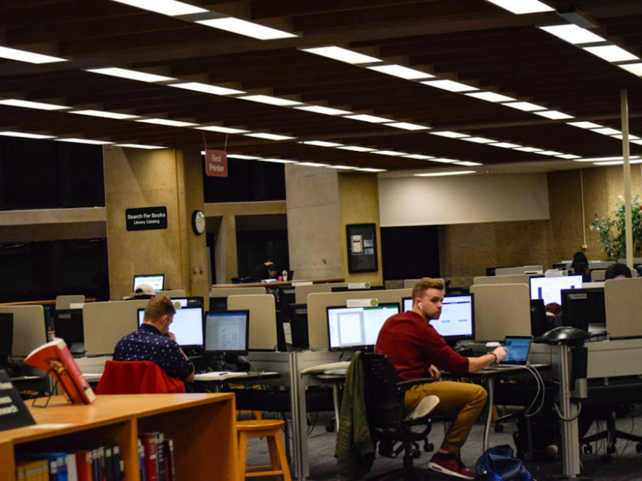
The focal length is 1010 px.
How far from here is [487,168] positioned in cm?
2066

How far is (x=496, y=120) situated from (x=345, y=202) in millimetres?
7770

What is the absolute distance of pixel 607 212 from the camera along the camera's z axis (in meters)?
22.1

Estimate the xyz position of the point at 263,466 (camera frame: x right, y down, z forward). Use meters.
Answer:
(-0.39, 1.52, 6.82)

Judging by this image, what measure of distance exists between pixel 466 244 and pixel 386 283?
7.07 feet

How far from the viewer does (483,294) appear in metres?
7.18

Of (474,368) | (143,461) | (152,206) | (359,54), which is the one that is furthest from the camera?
(152,206)

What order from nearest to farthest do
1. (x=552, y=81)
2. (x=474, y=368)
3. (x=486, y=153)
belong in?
(x=474, y=368) → (x=552, y=81) → (x=486, y=153)

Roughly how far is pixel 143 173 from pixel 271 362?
24.8 feet

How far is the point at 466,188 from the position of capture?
71.8 ft

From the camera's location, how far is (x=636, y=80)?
986 centimetres

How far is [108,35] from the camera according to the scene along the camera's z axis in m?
6.62

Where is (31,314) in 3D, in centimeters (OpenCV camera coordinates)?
(-237, 61, 827)

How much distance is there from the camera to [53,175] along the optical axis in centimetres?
2757

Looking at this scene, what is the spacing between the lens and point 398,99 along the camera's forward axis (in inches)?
407

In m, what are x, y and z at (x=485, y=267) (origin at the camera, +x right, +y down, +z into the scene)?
(3.91, 0.65, 24.08)

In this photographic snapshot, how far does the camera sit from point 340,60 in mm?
7791

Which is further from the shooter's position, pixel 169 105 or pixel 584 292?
pixel 169 105

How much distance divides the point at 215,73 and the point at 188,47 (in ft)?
4.56

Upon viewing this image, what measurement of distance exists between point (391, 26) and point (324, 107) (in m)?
3.85

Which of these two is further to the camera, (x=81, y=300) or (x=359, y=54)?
(x=81, y=300)

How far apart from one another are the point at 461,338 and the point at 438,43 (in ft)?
7.22

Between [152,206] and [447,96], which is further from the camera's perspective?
[152,206]
